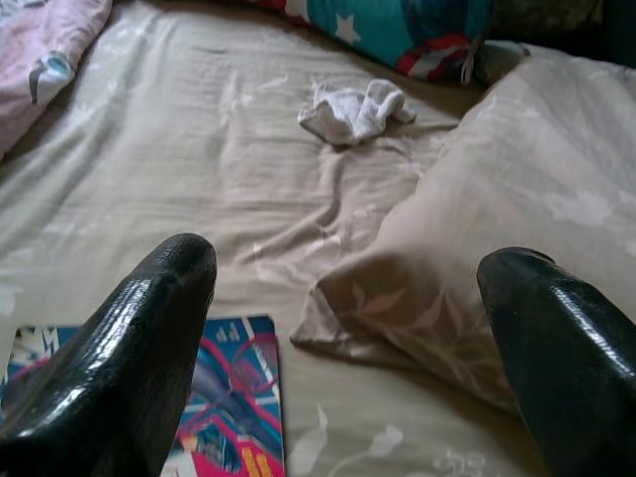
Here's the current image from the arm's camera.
please estimate depth for pixel x=279, y=289 Answer: 41.1 cm
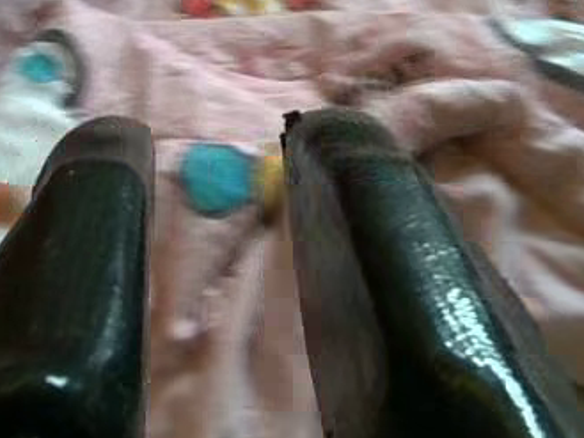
please estimate depth for pixel x=403, y=263 Answer: 6.4 cm
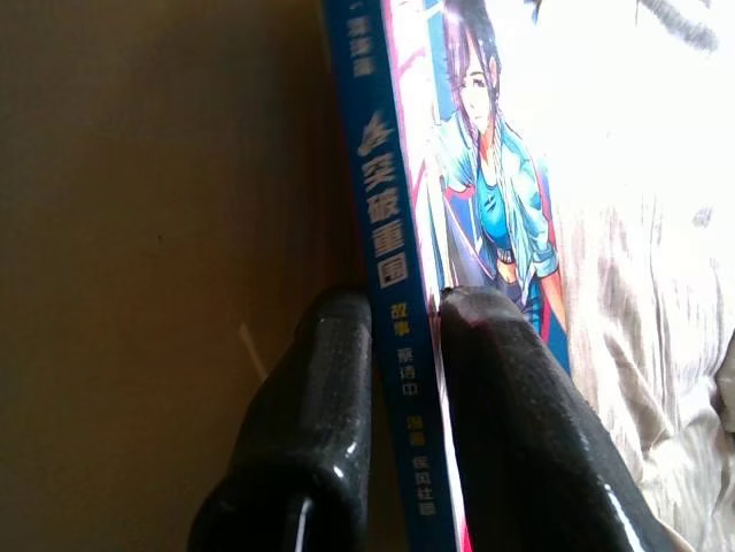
please estimate depth for pixel x=569, y=319 Answer: 21.9 cm
